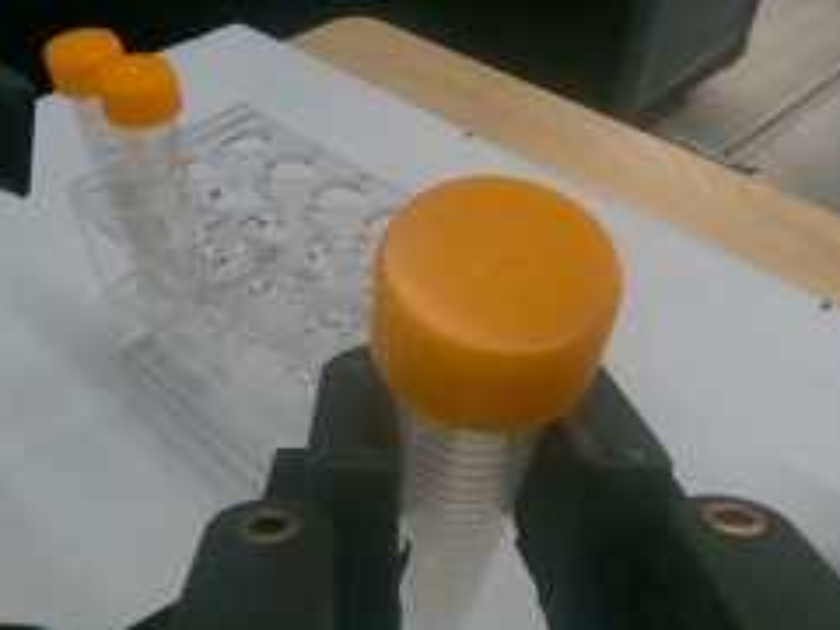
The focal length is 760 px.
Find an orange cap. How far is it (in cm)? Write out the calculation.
Position in the image: (78, 50)
Edges: (47, 63), (110, 63)
Apparent span = 110 − 47 = 63 px
Actual span ≈ 1.7 cm
Depth = focal length × actual span / apparent span = 760 × 1.7 / 63 = 20.5 cm
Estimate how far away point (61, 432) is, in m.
0.274
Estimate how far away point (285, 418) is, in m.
0.239
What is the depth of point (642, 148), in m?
0.440
